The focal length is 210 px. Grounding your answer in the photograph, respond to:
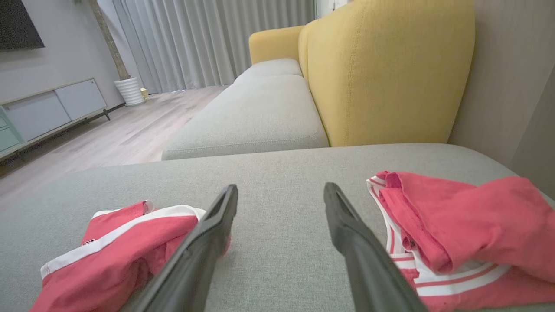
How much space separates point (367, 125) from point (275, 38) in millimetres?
2484

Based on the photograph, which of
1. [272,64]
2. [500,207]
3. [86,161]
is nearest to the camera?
[500,207]

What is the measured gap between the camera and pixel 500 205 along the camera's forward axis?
0.23 metres

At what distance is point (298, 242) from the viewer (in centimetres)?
26.5

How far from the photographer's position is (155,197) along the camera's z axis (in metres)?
0.38

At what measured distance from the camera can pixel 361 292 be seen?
0.07 meters

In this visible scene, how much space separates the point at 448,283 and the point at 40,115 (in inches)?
113.77

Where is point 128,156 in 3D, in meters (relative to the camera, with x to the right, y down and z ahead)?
(-1.097, -0.121, 1.552)

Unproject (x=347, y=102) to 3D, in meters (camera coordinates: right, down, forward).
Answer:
(0.183, -0.183, 0.551)

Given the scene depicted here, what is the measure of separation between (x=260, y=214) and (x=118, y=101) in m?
3.83

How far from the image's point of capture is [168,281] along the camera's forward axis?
59 millimetres

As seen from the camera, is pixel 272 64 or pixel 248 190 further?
pixel 272 64

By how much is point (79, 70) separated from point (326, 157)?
3516 millimetres

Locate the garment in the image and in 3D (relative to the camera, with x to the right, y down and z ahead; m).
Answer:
[108, 251], at (-0.178, 0.084, 0.220)

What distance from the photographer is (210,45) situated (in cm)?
341.3

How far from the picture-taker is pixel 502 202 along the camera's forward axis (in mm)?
232

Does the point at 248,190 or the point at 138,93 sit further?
the point at 138,93

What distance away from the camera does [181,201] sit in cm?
36.0
